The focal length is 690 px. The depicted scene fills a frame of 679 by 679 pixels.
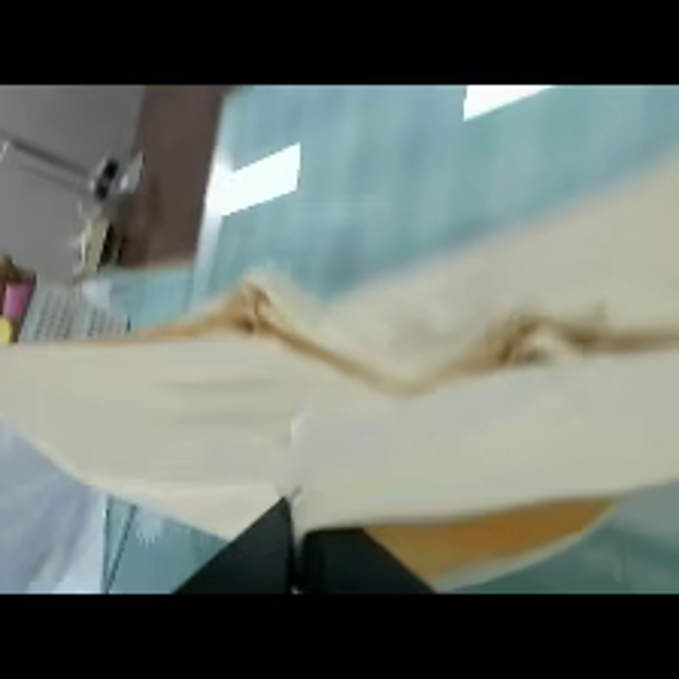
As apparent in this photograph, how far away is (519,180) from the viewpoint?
0.424 metres

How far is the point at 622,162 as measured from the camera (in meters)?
0.368

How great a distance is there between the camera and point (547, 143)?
0.410m

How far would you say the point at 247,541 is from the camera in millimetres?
159

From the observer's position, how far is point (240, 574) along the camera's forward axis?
138 millimetres
